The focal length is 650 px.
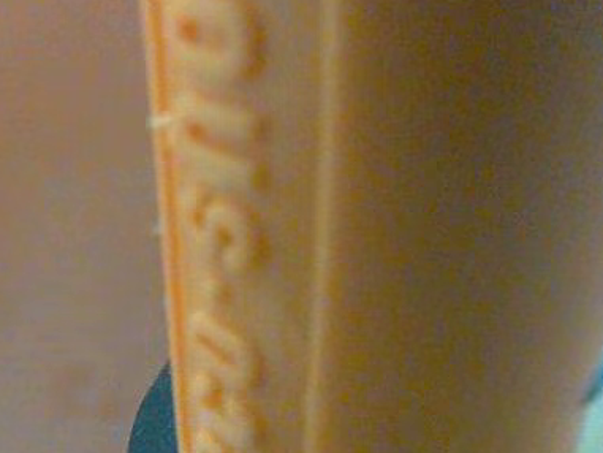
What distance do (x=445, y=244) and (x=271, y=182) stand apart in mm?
15

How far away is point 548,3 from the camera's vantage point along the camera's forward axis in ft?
0.148

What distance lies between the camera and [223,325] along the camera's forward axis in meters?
0.059

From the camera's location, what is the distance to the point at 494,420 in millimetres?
59

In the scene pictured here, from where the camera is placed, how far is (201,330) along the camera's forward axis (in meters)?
0.061

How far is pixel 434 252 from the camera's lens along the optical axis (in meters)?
0.052

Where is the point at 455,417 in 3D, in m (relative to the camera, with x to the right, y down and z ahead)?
(0.014, 0.017, 0.058)

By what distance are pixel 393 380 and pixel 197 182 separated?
0.024m

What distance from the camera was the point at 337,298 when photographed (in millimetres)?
53

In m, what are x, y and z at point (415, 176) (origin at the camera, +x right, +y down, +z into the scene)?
(0.009, -0.004, 0.050)

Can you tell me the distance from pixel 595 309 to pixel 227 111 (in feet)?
0.116

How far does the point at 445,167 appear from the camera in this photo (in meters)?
0.050

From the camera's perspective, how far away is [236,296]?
57mm

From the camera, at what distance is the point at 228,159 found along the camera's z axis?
0.053 m

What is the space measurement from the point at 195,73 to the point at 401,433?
3.6 centimetres

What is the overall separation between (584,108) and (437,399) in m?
0.027

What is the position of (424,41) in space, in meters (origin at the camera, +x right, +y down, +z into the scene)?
(0.009, -0.013, 0.046)

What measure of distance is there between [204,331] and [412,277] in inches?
0.81
